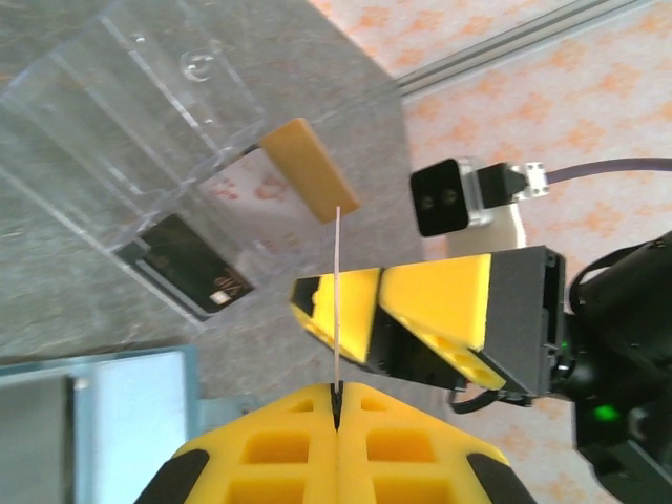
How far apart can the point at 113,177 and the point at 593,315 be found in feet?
0.974

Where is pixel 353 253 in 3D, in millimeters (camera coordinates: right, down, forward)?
(30, 1, 546)

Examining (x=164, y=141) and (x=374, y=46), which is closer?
(x=164, y=141)

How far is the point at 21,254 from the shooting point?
0.767 feet

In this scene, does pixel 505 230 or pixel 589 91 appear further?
pixel 589 91

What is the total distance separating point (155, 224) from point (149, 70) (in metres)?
0.095

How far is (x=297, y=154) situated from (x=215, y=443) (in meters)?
0.247

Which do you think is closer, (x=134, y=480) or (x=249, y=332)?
(x=134, y=480)

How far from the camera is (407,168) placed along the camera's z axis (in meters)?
0.761

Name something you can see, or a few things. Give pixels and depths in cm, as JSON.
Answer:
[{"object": "dark card", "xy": [194, 268], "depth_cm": 29.4}]

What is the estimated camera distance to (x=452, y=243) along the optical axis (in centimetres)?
24.3

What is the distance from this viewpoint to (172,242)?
28.0 cm

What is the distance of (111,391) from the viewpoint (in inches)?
10.00

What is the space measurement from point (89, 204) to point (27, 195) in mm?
35

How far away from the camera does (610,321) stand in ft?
0.718

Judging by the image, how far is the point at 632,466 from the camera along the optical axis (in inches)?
8.85

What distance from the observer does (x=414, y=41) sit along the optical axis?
0.720 m

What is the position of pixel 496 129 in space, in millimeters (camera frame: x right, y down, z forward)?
(303, -226, 752)
